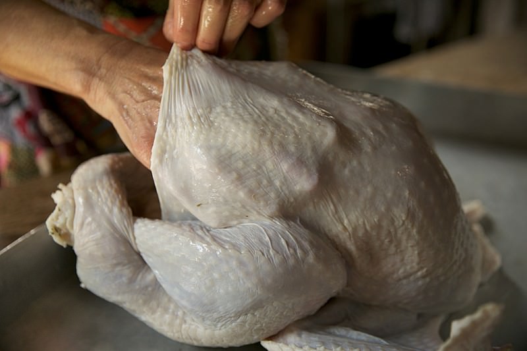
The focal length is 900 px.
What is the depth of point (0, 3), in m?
0.82
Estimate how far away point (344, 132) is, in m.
0.75
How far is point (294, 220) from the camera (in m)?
0.74
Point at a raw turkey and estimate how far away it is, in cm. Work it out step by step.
Location: (280, 218)
Endpoints: (63, 185), (498, 257)
Span in pixels = sqrt((498 - 63)^2 + (257 - 185)^2) = 441 px
True span: about 37.0 cm
Distance from the camera = focal length * true span / span in pixels = 900 * 37.0 / 441 = 75.5 cm
